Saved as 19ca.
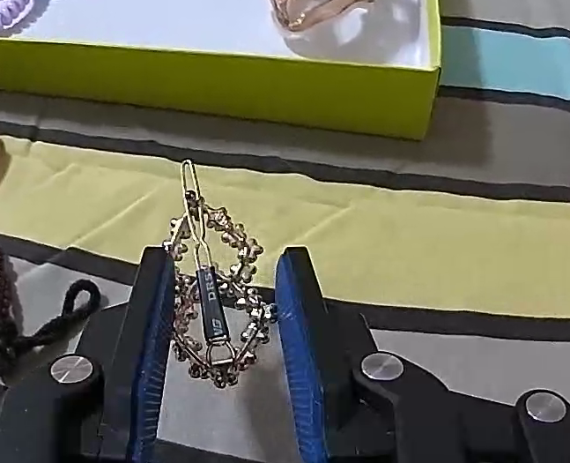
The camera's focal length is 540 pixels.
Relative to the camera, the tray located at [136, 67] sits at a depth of 7.3 in.
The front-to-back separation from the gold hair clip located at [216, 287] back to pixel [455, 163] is 2.4 in.
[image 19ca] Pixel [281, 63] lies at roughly 6.9 in from the camera.
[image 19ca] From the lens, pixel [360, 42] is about 8.9 in away.
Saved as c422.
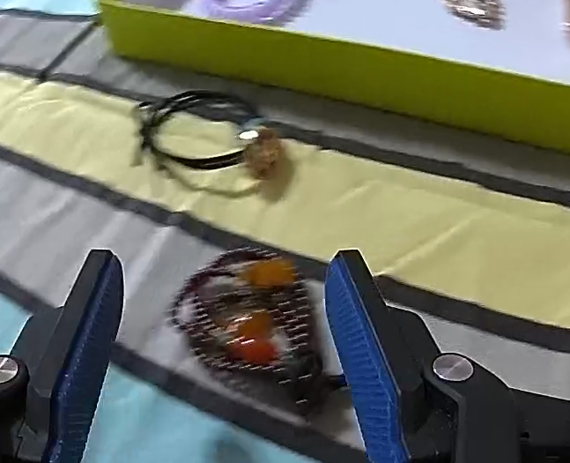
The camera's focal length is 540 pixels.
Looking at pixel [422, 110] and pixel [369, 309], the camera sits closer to pixel [369, 309].
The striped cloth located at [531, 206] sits 6.8 in from the camera.
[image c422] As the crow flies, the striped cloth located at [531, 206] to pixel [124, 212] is 5.7 in.
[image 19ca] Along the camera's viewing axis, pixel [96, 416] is 2.9 in out.
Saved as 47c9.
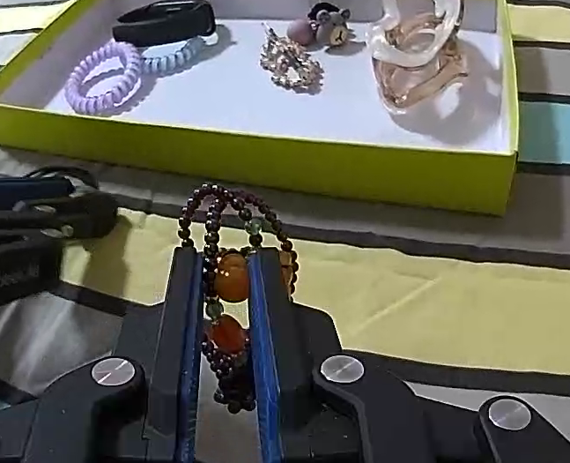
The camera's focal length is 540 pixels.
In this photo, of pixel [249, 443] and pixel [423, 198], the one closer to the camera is pixel [249, 443].
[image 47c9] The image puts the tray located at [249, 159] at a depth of 8.8 in.
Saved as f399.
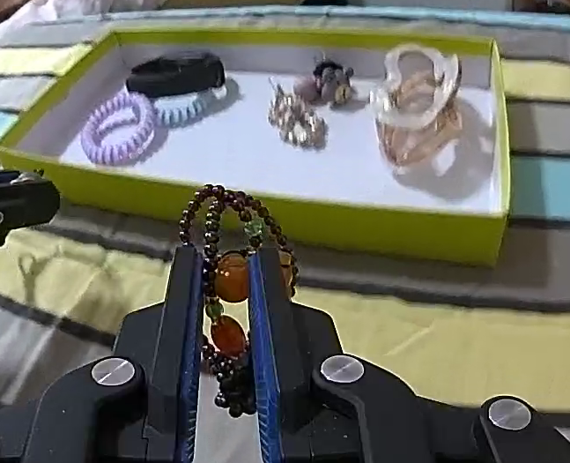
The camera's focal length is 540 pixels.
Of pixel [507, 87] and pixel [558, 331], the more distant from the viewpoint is pixel [507, 87].
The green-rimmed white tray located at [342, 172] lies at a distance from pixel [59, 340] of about 6.5 in.
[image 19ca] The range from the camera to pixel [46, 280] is 6.4 in.
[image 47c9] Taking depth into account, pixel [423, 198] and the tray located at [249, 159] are 2.9 in apart.
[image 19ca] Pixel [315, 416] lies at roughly 3.1 in from the camera.
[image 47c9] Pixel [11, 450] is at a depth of 2.6 in.
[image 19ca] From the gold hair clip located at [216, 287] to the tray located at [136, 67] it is 3.9 in.
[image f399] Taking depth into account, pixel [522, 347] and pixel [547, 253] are 2.1 in apart.
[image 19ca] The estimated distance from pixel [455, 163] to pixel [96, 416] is 6.1 in.
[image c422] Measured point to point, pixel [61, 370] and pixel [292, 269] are 3.7 in apart.
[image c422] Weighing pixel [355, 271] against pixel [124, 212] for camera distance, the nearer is pixel [355, 271].
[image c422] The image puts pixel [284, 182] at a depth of 7.6 in.
